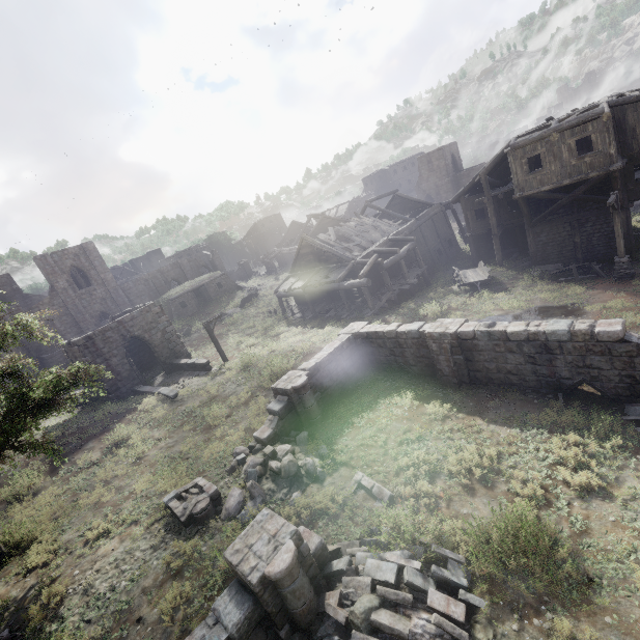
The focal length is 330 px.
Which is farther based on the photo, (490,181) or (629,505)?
(490,181)

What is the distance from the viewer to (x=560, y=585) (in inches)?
256

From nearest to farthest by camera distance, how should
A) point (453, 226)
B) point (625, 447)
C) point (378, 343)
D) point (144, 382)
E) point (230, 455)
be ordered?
point (625, 447) < point (230, 455) < point (378, 343) < point (144, 382) < point (453, 226)

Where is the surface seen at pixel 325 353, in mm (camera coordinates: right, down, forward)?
(245, 1546, 15578)

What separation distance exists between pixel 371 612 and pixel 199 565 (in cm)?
519

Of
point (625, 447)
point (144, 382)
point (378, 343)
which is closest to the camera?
point (625, 447)

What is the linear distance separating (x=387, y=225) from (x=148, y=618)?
29.5 meters

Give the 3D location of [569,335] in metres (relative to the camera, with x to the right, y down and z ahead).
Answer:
(7.78, 0.48, 10.30)

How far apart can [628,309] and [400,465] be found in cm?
1361

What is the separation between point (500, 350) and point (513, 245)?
23.6 meters

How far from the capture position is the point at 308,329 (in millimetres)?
26596

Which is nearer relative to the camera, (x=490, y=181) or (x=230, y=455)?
(x=230, y=455)

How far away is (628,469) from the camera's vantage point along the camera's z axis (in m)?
8.26

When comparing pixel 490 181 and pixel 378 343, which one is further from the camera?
pixel 490 181

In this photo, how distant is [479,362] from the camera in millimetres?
12824

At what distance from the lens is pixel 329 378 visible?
1535cm

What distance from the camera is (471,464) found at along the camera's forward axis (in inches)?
377

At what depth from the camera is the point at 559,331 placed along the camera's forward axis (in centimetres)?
1041

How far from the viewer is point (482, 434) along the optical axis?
10.7 metres

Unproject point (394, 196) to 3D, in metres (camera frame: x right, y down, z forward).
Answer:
(8.25, -13.65, 36.42)

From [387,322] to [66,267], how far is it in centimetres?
3774

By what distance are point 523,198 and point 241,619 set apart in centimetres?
2465

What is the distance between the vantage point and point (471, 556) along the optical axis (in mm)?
7098
